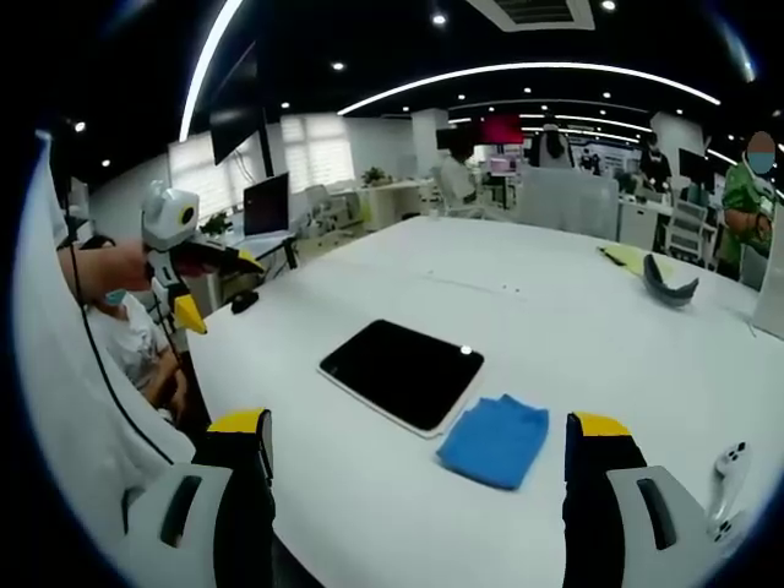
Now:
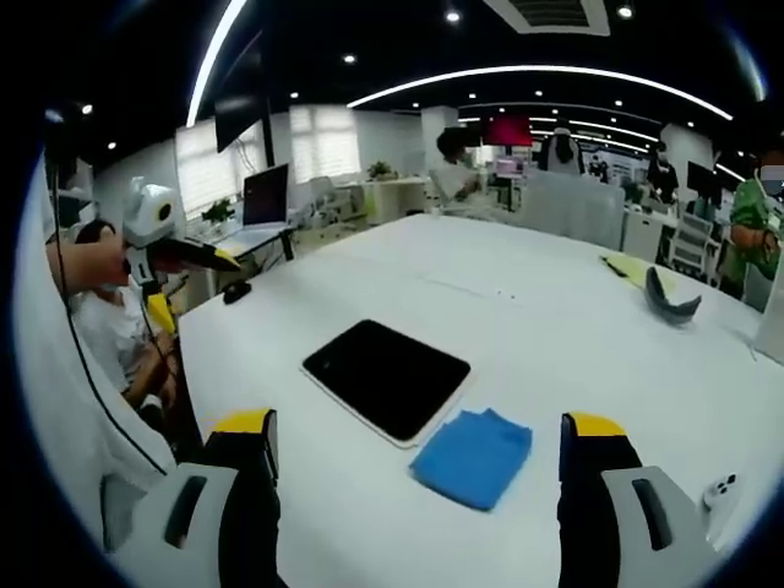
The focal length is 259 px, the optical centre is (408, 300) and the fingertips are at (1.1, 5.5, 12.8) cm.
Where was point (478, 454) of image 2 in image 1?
[499, 437]
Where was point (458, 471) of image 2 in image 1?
[482, 454]
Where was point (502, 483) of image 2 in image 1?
[525, 463]
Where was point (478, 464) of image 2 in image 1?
[500, 447]
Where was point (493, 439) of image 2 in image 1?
[511, 423]
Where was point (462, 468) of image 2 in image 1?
[485, 451]
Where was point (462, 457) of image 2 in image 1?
[484, 441]
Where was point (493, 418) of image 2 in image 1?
[510, 403]
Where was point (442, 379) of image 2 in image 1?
[458, 371]
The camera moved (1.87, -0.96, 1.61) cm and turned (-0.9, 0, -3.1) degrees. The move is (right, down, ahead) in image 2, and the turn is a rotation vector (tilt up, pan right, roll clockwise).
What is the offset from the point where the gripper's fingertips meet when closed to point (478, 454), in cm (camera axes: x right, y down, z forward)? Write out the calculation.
Same point in image 1: (499, 437)
Lens distortion: too large to triangulate
Depth by eye: about 23.6 cm
Right of the camera: about 7.5 cm
Down from the camera: about 16.6 cm
Offset = (right, down, depth) - fingertips = (7.5, 16.6, 23.6) - (1.1, 5.5, 12.8) = (6.4, 11.1, 10.8) cm
Would closing now pinch that exact spot? no
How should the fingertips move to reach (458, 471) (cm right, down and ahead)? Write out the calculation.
Same point in image 1: (482, 454)
Lens distortion: too large to triangulate
Depth by eye: about 22.2 cm
Right of the camera: about 5.1 cm
Down from the camera: about 17.6 cm
Offset = (right, down, depth) - fingertips = (5.1, 17.6, 22.2) - (1.1, 5.5, 12.8) = (4.0, 12.1, 9.4) cm
Would closing now pinch that exact spot? no
